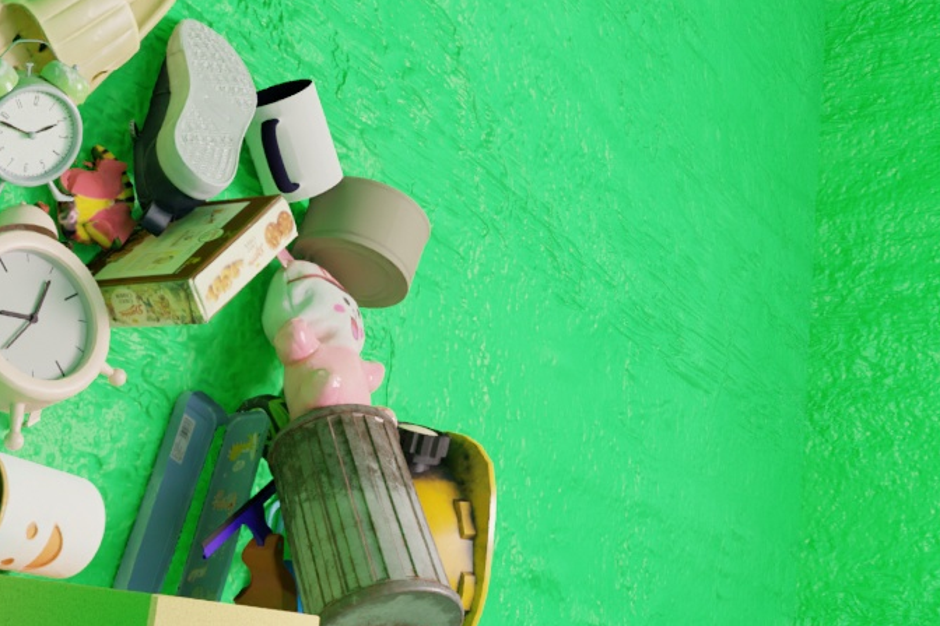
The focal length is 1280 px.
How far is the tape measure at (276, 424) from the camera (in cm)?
121.2
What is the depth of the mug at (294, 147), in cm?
121.8
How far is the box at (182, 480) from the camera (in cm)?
112.1
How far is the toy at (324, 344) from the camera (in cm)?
121.4
